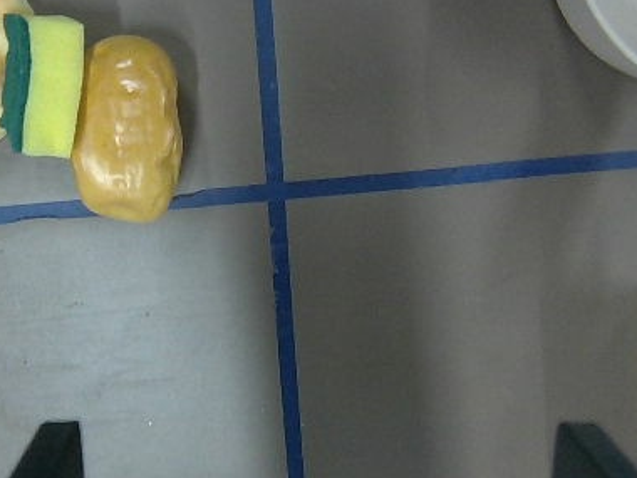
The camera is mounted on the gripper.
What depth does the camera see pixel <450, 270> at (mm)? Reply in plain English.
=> The depth of pixel <450, 270> is 449 mm.
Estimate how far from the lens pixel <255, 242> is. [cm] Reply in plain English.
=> The distance between the lens and pixel <255, 242> is 43.5 cm.
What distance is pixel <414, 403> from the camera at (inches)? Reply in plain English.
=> In camera coordinates, pixel <414, 403> has a depth of 18.1 in.
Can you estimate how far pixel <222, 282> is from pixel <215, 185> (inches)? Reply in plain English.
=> The estimated distance from pixel <222, 282> to pixel <215, 185> is 2.2 in.
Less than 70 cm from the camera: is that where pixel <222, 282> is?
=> yes
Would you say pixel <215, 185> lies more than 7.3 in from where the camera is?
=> yes
